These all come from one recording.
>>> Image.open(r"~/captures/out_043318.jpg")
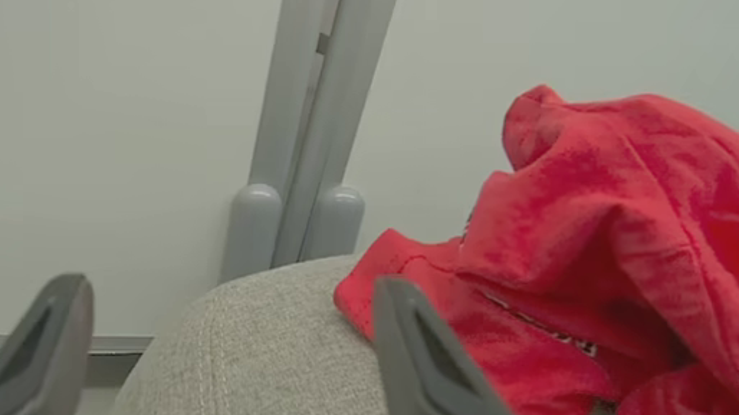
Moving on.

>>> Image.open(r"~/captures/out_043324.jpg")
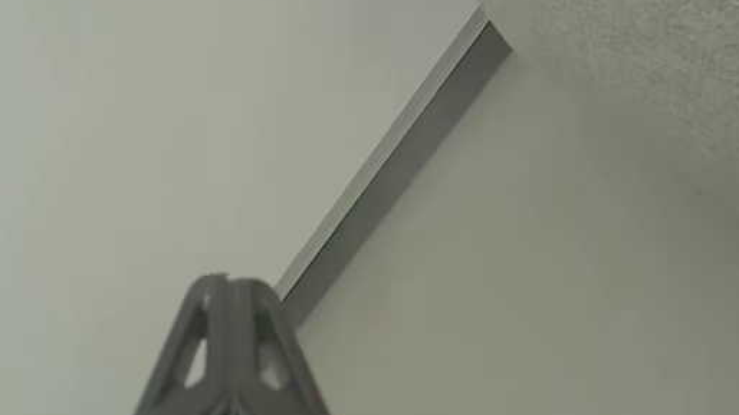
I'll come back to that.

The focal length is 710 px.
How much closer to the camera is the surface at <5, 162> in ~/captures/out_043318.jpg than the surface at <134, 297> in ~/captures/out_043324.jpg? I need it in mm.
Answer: 269 millimetres
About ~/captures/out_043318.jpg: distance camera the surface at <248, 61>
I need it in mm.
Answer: 450 millimetres
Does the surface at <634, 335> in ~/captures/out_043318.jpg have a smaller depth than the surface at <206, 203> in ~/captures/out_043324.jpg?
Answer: Yes
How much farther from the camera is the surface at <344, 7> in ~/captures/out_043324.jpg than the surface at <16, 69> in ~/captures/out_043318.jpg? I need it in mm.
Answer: 211 millimetres
